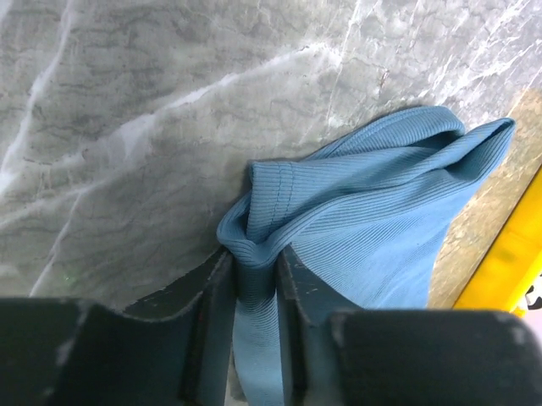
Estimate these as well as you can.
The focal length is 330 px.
The range from the camera to point 69,179 is 98 millimetres.
In camera coordinates, point 53,167 has a depth of 94 millimetres.
From the lens, point 458,282 is about 449 millimetres away.
The distance between the lens and point 81,69 is 87 millimetres.
